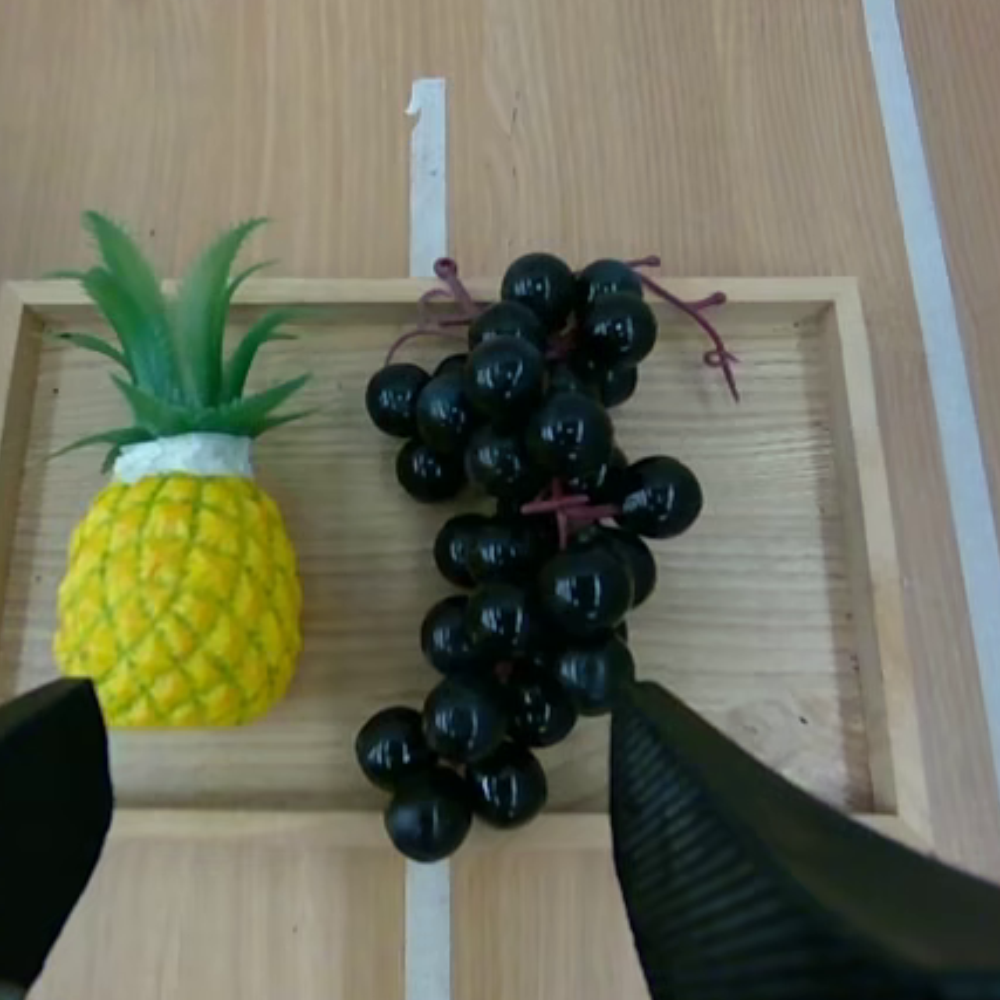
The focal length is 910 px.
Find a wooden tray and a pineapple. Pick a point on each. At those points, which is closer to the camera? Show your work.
Wooden tray: pixel (769, 626), depth ≈ 25.7 cm
Pineapple: pixel (181, 598), depth ≈ 20.7 cm
Comparison: 20.7 < 25.7
Closer: pineapple
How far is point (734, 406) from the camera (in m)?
0.28
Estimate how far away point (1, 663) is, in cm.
25.9
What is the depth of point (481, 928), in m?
0.24
